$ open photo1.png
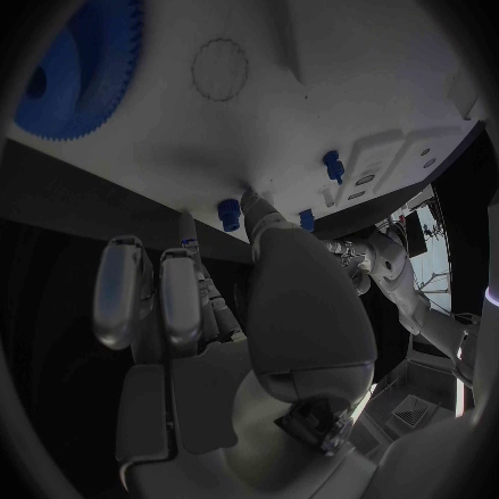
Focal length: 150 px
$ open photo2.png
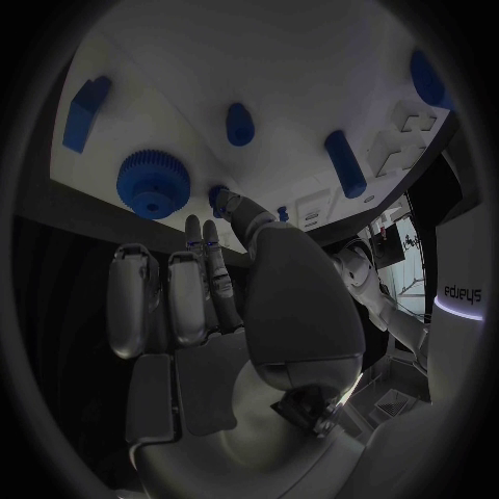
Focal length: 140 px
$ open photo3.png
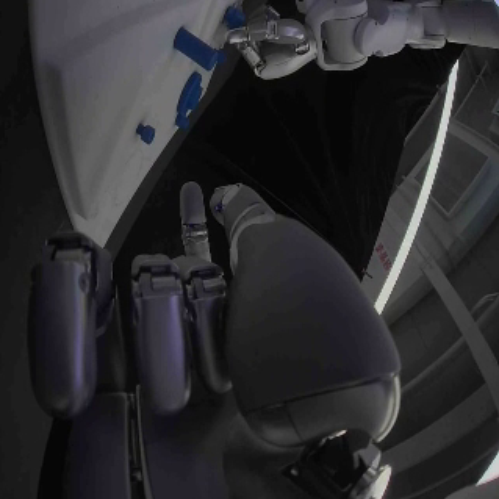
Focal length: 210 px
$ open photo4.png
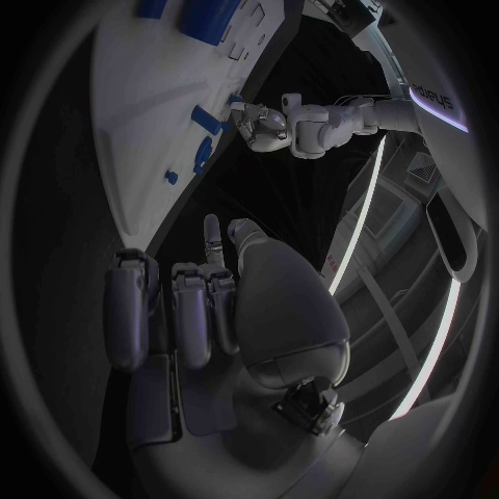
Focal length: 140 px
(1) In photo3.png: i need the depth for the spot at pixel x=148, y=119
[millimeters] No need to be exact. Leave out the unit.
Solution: 175
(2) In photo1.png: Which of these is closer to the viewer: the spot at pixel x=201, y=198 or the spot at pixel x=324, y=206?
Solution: spot at pixel x=201, y=198
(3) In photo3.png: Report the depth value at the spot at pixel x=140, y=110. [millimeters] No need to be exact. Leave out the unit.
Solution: 143
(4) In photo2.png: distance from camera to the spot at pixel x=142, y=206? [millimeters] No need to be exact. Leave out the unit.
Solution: 90
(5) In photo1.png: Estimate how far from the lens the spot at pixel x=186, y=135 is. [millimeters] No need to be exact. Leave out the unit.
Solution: 67
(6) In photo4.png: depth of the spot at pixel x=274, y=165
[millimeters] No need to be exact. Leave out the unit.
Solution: 771
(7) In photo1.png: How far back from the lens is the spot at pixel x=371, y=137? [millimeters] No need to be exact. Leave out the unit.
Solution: 87
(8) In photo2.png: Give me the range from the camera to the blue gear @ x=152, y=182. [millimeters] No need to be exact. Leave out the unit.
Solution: 81
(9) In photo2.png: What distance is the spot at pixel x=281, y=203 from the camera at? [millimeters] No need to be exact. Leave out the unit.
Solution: 184
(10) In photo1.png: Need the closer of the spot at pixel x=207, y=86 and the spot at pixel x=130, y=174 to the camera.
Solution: spot at pixel x=207, y=86
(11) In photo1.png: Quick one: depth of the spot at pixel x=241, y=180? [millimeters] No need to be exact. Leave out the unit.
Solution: 116
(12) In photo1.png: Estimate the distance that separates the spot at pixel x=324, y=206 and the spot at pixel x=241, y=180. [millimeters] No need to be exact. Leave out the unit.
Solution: 151
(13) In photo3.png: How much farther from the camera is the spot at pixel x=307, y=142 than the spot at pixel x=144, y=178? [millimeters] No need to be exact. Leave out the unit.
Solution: 495
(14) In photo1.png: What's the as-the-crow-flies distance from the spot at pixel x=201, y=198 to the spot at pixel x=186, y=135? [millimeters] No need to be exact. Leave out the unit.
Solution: 59
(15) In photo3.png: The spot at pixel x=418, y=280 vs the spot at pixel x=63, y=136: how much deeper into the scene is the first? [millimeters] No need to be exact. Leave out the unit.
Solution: 1838
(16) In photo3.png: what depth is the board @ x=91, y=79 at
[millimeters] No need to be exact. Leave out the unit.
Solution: 67
